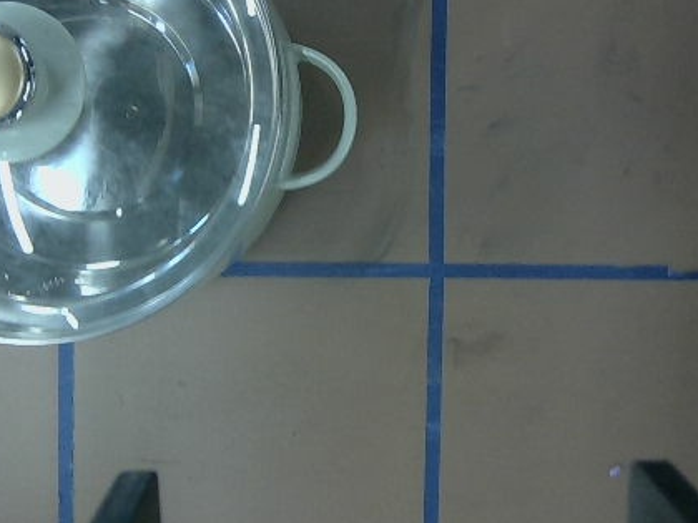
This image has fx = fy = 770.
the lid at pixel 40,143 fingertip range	234mm
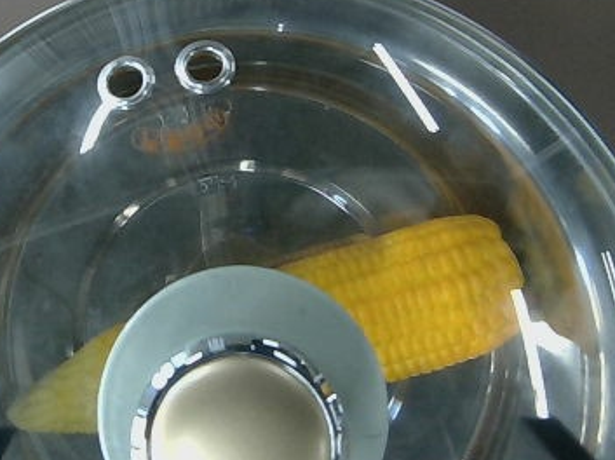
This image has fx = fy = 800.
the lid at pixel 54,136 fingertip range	132mm
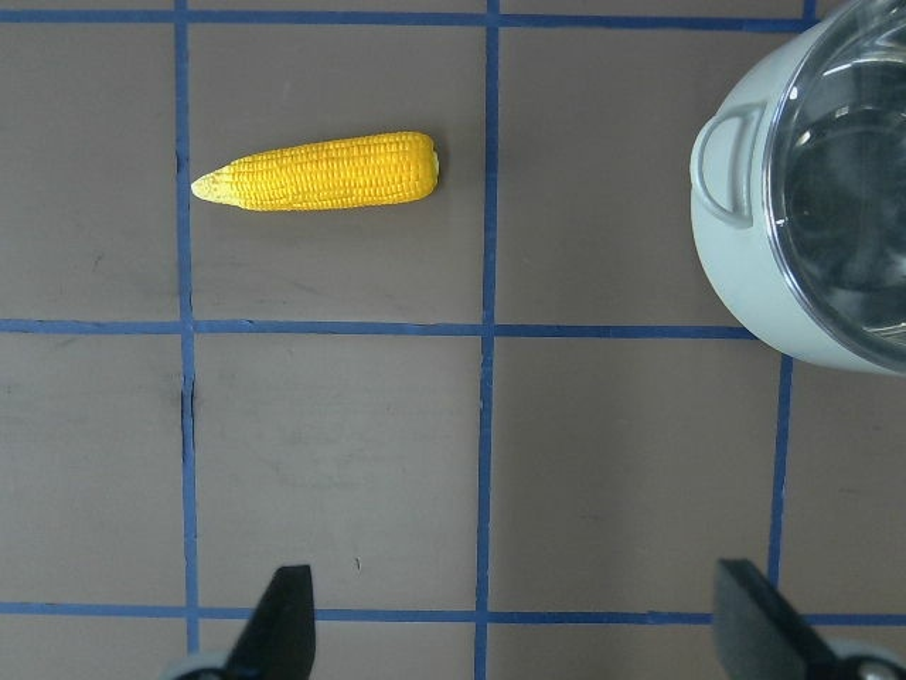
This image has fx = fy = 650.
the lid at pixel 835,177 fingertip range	435mm
